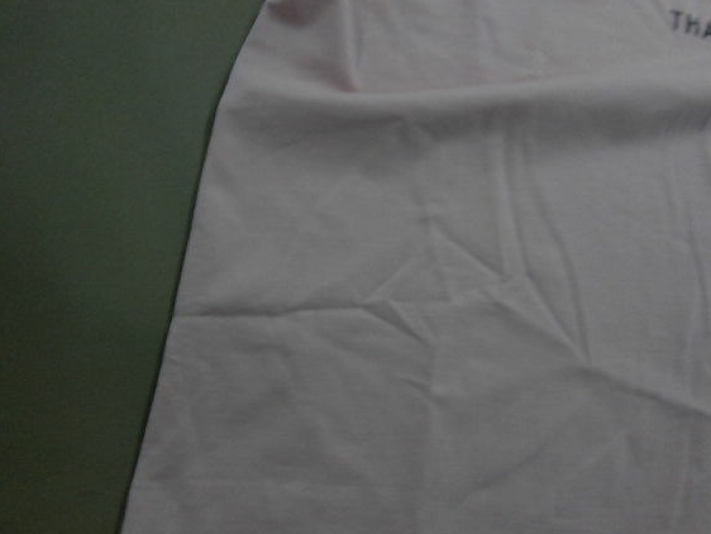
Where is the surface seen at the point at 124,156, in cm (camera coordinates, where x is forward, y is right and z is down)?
(23.6, -9.3, -4.4)

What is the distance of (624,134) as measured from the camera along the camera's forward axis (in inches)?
11.46

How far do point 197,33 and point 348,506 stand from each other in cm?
20.6

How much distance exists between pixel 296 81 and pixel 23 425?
0.574ft

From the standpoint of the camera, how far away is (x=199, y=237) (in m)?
0.242

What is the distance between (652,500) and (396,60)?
0.233 m

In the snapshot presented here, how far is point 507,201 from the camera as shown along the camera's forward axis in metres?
0.272

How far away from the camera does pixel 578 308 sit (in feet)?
0.871

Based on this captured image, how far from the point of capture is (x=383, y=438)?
24.9cm

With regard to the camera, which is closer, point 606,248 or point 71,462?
point 71,462

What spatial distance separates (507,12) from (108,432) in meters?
0.258

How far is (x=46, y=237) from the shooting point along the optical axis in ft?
0.745

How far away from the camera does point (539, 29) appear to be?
0.289 metres

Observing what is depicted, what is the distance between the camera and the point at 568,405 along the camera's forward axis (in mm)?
268

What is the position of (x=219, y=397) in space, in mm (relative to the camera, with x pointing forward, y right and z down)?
(235, -54, 52)

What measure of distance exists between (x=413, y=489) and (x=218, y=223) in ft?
0.455

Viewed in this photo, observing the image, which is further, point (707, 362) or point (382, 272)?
point (707, 362)

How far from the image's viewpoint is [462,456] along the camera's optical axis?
25.4cm

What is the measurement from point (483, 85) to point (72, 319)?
204mm

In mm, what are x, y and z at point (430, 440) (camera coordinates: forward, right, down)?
(253, 32, 75)

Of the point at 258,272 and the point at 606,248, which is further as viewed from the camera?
the point at 606,248
